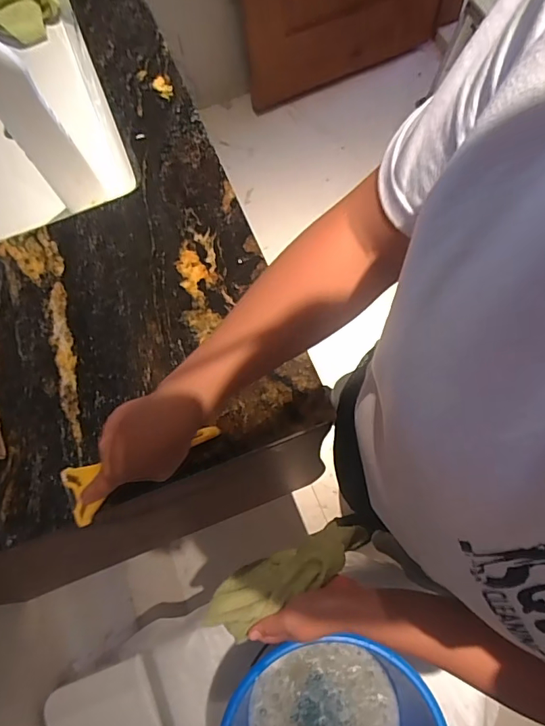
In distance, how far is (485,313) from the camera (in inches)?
8.04

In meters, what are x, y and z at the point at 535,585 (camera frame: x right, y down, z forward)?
(0.116, 0.098, 0.189)

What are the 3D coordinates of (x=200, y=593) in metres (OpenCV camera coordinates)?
(-0.188, 0.607, 1.152)

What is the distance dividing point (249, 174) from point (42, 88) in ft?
2.410

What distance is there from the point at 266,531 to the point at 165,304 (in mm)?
899

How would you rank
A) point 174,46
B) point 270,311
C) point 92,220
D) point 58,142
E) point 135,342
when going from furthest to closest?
1. point 174,46
2. point 58,142
3. point 92,220
4. point 135,342
5. point 270,311

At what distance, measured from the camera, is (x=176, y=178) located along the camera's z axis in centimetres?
61.9

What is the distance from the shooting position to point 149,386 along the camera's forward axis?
512 mm

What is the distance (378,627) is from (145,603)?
38.11 inches

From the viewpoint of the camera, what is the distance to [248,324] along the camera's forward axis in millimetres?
366

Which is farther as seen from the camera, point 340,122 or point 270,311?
point 340,122

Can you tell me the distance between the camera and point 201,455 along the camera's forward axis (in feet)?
1.550

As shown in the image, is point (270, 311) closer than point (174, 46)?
Yes

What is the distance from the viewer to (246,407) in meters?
0.494

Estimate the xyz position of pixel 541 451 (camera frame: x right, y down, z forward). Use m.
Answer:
(0.110, 0.037, 0.183)

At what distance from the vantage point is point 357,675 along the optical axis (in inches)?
24.36

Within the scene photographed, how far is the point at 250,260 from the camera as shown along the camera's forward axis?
562mm

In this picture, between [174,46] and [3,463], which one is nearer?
[3,463]

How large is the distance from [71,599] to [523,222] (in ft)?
4.081

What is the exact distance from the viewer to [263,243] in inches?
60.95

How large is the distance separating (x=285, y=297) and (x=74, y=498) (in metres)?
0.298

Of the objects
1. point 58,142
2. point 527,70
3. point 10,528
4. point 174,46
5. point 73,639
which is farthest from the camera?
point 174,46

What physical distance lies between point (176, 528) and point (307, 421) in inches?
17.24
